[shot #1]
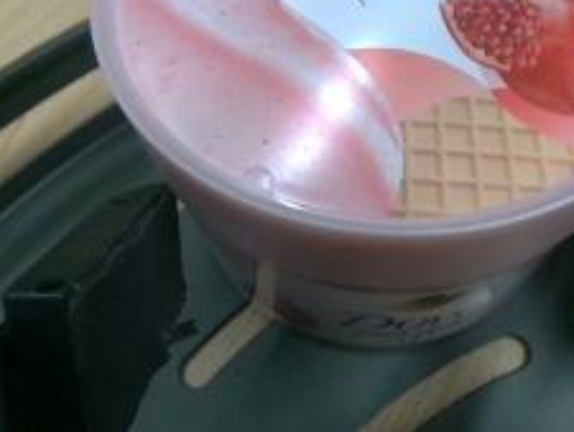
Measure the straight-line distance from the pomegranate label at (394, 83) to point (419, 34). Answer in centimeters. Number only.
1.4

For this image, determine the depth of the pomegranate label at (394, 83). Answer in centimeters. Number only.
7.2

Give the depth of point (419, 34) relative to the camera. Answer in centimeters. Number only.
8.1

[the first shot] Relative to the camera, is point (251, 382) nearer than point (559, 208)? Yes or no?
no

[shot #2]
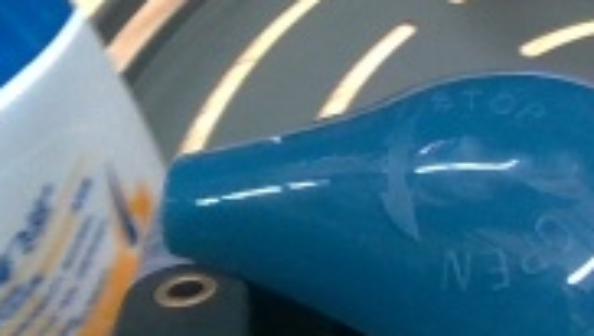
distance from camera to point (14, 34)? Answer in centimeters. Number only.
8.7

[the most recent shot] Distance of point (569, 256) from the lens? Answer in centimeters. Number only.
6.4

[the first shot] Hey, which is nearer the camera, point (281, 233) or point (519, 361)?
point (281, 233)

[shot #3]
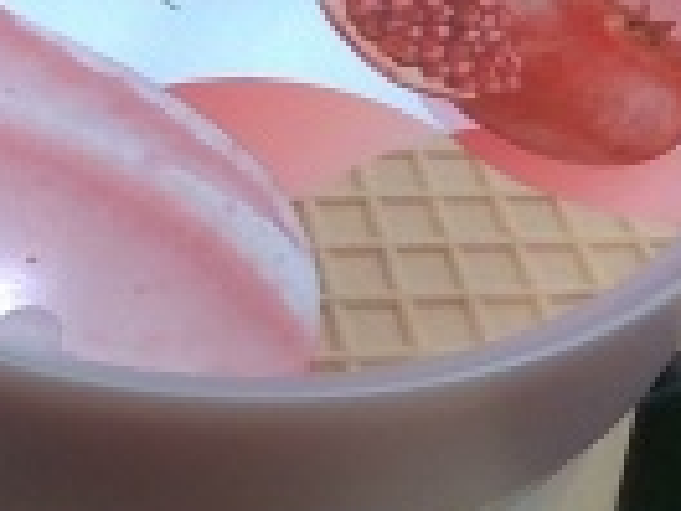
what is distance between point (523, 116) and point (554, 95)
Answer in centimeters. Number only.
0.4

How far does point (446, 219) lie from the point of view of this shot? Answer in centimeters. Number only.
7.4

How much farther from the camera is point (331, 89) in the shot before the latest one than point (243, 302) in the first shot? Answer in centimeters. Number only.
12.0

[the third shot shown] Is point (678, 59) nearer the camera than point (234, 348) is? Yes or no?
no

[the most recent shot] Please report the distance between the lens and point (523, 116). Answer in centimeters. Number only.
8.1

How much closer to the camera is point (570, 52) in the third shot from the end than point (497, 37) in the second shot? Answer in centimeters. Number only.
18.9

